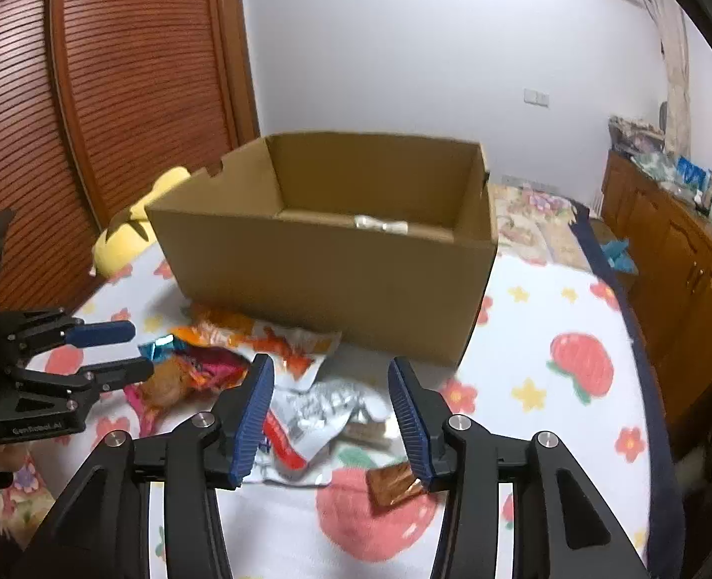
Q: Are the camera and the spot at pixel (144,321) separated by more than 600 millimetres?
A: no
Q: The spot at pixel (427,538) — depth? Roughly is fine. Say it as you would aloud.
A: one hundred forty-three millimetres
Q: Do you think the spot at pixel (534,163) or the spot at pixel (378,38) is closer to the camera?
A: the spot at pixel (378,38)
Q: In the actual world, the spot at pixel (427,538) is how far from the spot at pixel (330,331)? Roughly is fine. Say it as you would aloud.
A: one hundred eighty-three millimetres
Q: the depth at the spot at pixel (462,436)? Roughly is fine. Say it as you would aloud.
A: seventy-three millimetres
